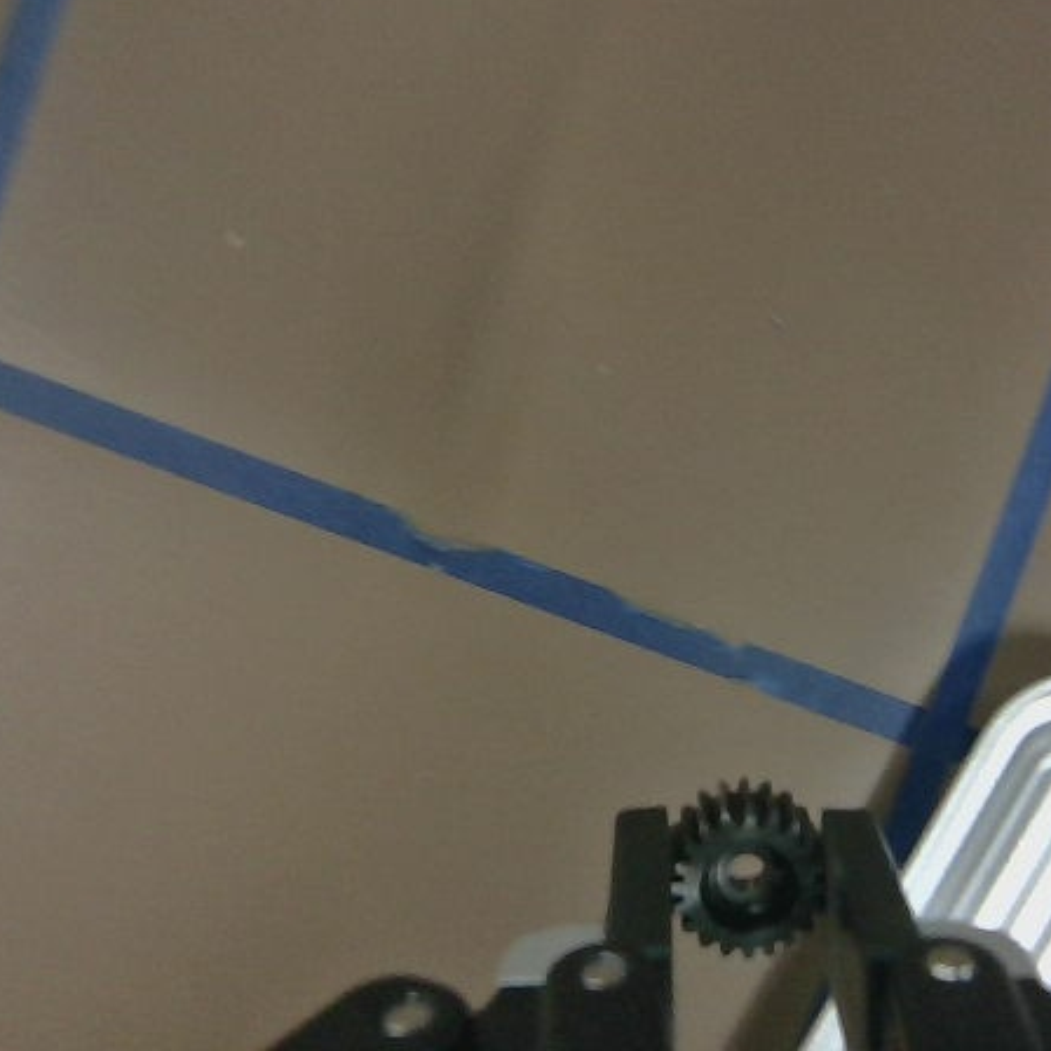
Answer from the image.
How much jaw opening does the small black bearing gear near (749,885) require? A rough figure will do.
2 centimetres.
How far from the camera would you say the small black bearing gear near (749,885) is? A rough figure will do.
14 centimetres.
